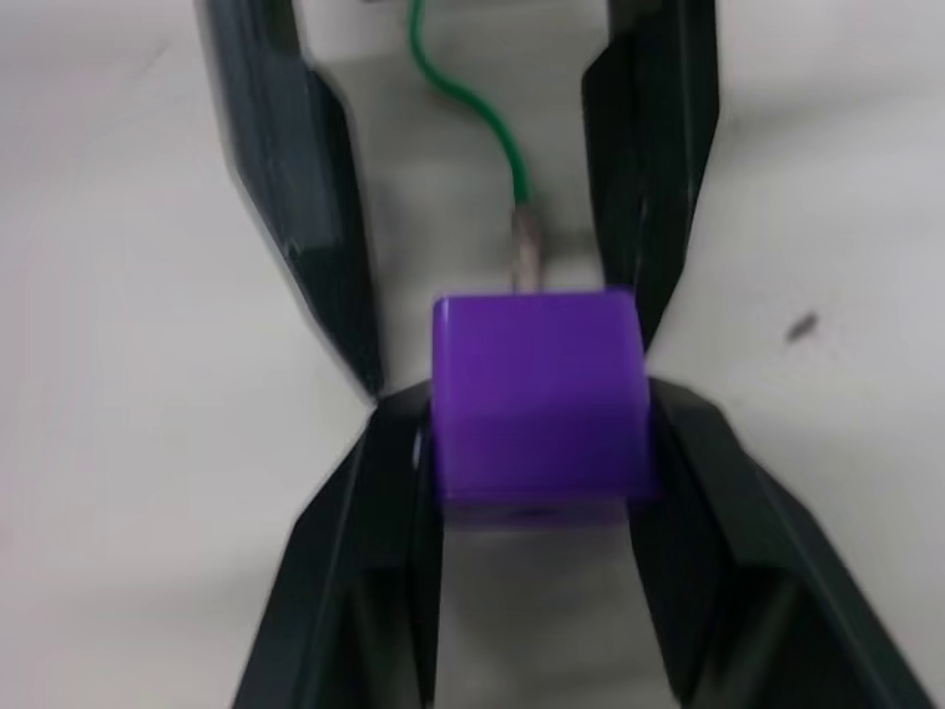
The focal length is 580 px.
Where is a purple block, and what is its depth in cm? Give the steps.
Pixel: (539, 380)
Opposite edges: (433, 407), (646, 394)
Span in pixels = √((646 - 433)² + (407 - 394)²) = 213 px
True span ≈ 2.7 cm
Distance from the camera = focal length · true span / span in pixels = 580 · 2.7 / 213 = 7.4 cm
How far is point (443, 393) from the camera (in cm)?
7.4
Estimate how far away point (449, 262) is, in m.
0.110
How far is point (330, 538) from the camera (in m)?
0.061
